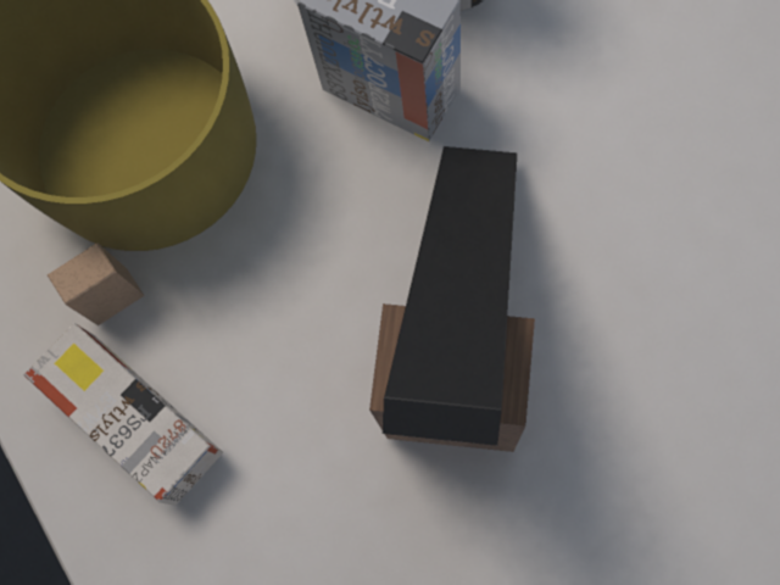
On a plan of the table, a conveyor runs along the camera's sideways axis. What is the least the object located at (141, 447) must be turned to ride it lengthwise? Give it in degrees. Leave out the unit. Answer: 41
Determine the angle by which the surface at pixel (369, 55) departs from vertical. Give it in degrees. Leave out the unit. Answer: 0
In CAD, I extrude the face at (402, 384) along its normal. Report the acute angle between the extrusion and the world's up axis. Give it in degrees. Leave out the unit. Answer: 44
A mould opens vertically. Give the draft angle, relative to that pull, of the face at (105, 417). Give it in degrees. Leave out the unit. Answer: 90
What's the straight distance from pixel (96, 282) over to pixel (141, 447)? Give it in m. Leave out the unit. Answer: 0.09
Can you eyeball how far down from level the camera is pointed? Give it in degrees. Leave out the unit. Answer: 74
